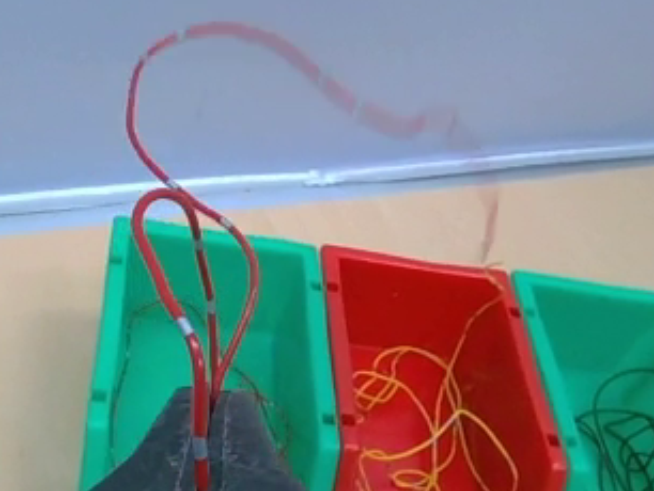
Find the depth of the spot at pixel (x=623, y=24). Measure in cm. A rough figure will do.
71 cm
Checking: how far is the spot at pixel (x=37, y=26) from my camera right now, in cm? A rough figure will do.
49 cm
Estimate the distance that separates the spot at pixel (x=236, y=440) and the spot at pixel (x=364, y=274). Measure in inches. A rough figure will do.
15 in
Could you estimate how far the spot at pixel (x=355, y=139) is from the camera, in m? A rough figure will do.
0.68 m
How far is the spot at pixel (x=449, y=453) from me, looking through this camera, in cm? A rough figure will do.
50 cm
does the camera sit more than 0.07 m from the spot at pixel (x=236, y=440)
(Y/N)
Y
